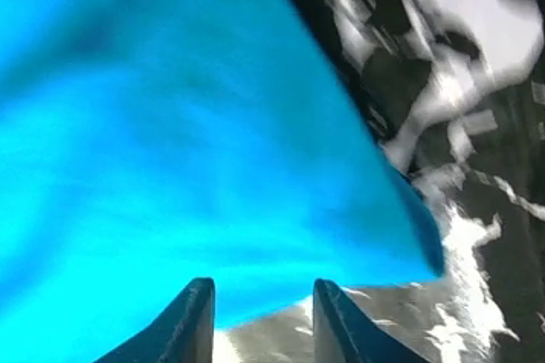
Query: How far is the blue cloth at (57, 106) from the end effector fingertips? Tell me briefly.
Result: About 0.069 metres from the blue cloth.
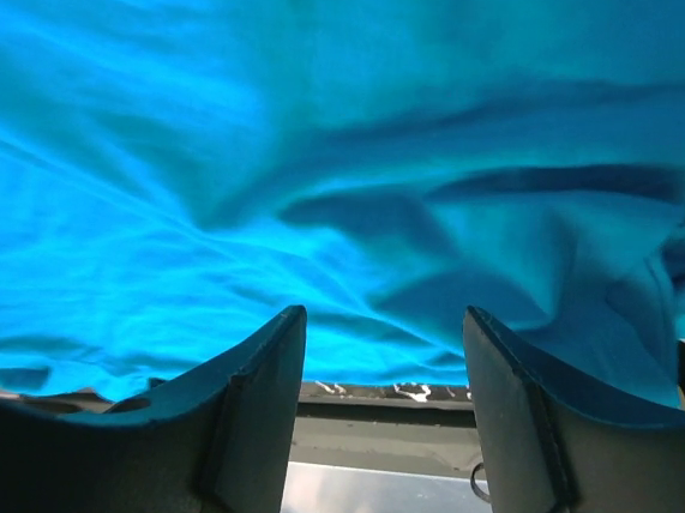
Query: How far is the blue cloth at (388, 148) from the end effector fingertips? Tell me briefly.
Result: About 0.054 metres from the blue cloth.
